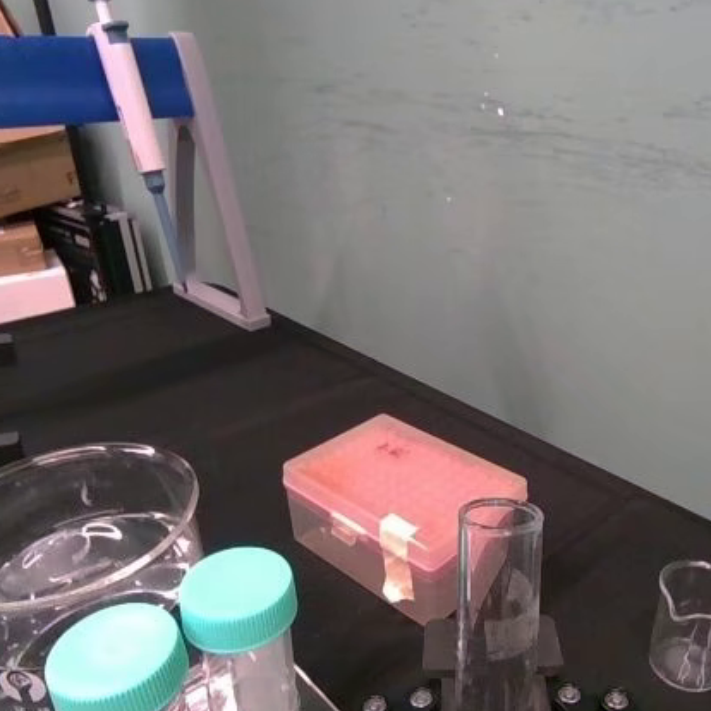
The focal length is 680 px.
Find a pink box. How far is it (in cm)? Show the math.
Pixel: (376, 497)
Opposite edges: (345, 573), (433, 437)
Apparent size = sqrt((433 - 345)^2 + (573 - 437)^2) = 162 px
Physical size ≈ 9.4 cm
Distance = focal length * physical size / apparent size = 680 * 9.4 / 162 = 39.5 cm
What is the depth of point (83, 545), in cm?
26.5
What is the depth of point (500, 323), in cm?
89.9
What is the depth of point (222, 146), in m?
0.655
